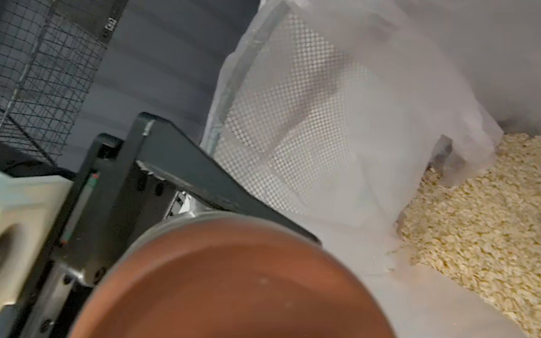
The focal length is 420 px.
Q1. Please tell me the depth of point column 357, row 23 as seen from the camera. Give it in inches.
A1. Approx. 9.8 in.

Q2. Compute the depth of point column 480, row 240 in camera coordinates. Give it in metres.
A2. Approx. 0.384 m.

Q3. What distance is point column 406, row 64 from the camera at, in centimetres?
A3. Approx. 27.6 cm.

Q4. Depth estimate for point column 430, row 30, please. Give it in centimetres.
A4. Approx. 24.5 cm.

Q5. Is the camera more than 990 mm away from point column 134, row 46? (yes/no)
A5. No.

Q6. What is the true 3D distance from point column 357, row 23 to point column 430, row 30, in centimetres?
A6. Approx. 4.1 cm.

